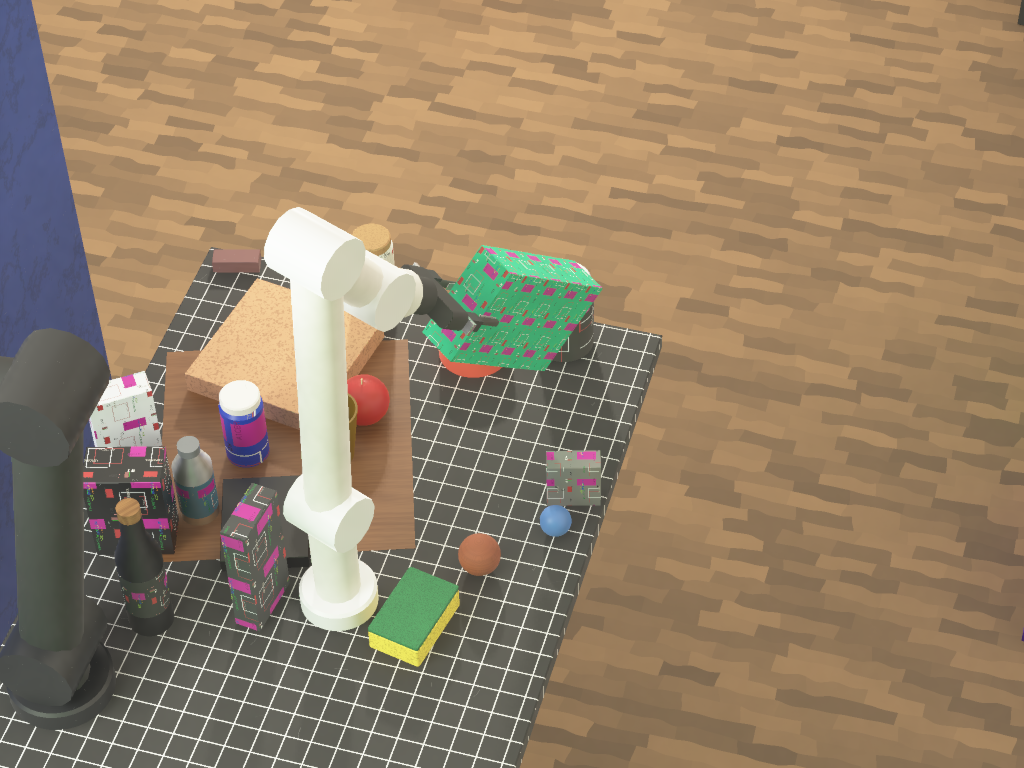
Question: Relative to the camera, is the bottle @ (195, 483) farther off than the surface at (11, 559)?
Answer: no

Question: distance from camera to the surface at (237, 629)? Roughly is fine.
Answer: about 3.2 m

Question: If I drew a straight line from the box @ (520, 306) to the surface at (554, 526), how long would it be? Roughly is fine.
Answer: about 0.3 m

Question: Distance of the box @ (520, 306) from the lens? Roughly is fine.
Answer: about 3.1 m

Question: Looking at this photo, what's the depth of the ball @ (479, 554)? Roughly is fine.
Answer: about 3.2 m

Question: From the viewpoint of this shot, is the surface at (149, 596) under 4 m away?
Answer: yes

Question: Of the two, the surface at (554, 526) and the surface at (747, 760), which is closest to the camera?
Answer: the surface at (554, 526)

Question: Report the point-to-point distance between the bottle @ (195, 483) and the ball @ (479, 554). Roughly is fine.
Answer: about 0.4 m

